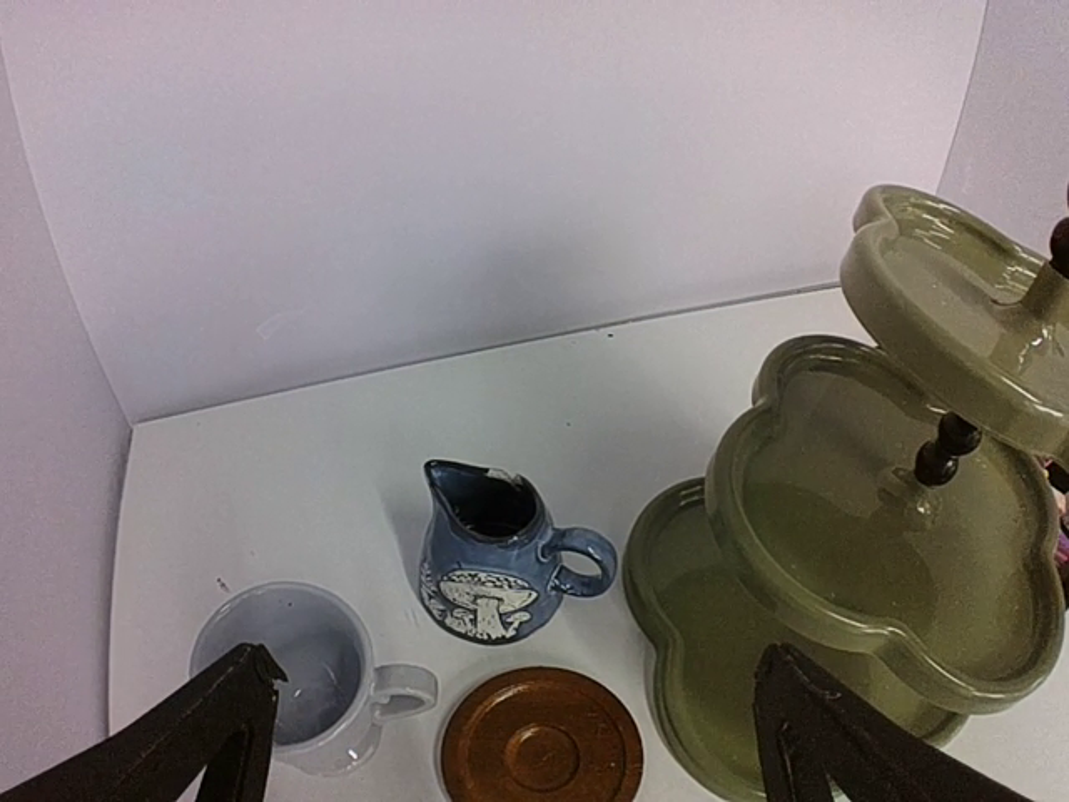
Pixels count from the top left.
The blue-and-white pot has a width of 11.2 cm.
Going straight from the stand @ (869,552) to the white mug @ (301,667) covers 29.2 cm.
